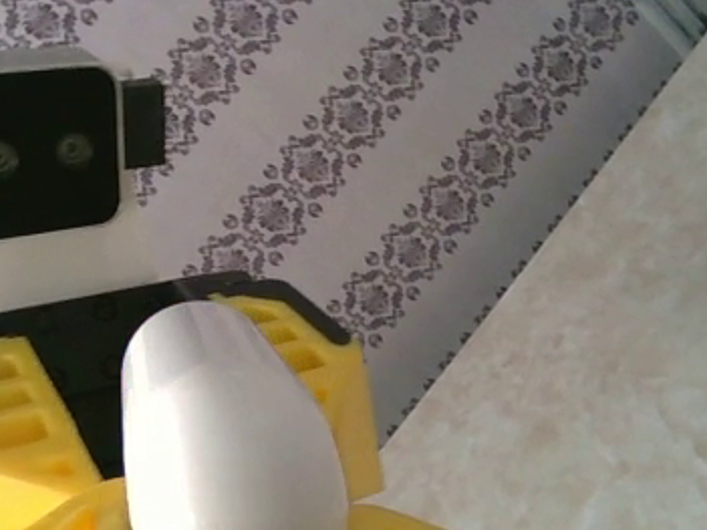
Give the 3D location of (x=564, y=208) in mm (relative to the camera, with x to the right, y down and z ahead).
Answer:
(214, -58, 844)

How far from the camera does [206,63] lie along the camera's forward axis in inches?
27.68

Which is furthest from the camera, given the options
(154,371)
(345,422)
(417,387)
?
(417,387)

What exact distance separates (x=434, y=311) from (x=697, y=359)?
0.308 meters

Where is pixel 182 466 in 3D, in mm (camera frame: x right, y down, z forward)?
(-16, 19, 74)

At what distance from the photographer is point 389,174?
0.778 m

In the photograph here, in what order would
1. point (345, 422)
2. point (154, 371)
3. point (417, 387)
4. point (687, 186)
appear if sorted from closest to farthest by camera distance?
1. point (154, 371)
2. point (345, 422)
3. point (687, 186)
4. point (417, 387)

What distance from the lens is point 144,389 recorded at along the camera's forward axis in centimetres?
8.2

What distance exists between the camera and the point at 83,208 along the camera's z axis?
193mm

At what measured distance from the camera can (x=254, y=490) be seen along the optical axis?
0.239 feet

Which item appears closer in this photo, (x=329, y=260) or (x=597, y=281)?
(x=597, y=281)

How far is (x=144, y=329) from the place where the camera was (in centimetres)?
9.0

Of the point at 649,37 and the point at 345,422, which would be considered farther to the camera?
the point at 649,37

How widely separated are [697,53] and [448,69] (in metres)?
0.228

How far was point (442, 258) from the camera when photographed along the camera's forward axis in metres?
0.810

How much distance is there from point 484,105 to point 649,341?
1.024ft

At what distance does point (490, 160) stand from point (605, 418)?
325 millimetres

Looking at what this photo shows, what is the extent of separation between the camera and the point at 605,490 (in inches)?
20.65

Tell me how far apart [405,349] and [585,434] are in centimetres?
26.5

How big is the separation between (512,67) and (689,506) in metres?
0.468

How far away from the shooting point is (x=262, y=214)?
743 mm

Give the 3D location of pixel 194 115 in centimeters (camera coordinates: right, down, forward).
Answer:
(-14.5, -13.6, 70.7)
